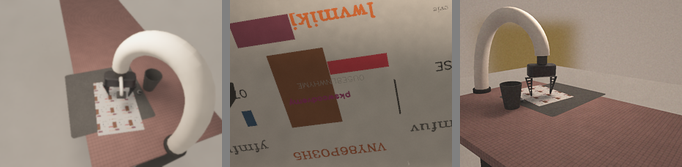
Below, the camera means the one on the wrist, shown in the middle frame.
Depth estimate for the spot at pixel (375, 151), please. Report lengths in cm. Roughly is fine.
12 cm
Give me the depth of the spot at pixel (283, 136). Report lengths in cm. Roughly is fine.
12 cm
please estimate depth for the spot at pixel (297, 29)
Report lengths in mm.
94 mm
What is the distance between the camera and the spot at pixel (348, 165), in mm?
122 mm
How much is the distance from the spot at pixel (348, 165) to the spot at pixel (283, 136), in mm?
27 mm
